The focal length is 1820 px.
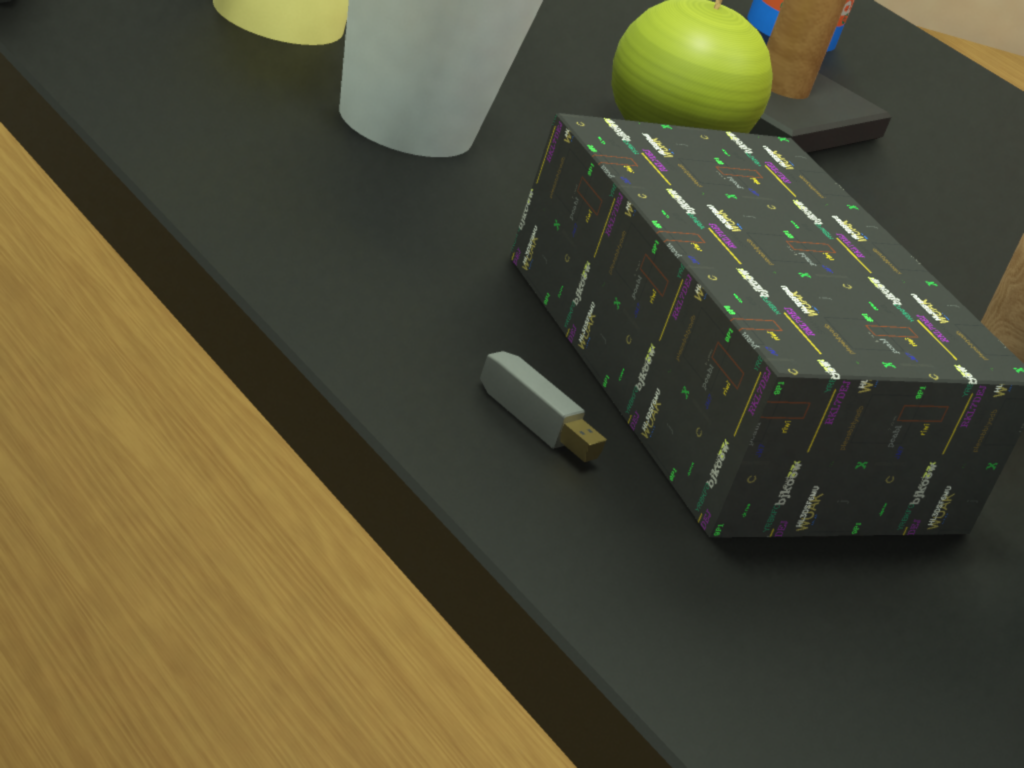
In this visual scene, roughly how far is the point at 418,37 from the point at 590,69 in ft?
0.633

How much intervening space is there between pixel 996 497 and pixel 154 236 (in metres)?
0.307

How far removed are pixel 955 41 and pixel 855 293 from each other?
11.604 feet

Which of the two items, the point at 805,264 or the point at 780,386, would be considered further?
the point at 805,264

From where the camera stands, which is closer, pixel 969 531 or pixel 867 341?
pixel 867 341

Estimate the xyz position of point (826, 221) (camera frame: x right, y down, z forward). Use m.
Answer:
(0.110, -0.057, 0.637)

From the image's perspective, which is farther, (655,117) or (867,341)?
(655,117)

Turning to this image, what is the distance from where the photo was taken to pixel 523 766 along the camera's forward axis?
5.231 feet

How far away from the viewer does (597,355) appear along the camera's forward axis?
24.43 inches

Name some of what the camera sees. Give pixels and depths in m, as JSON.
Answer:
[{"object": "box", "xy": [766, 334], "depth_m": 0.547}]

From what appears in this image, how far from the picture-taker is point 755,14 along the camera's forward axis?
1.014 m

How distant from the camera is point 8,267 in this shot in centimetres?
205.1

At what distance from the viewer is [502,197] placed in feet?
2.382

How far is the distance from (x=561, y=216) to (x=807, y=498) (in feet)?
0.479

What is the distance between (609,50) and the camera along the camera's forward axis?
912 mm

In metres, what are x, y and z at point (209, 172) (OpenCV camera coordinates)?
(-0.112, -0.078, 0.671)

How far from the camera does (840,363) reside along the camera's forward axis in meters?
0.545

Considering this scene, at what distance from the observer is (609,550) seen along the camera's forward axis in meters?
0.537
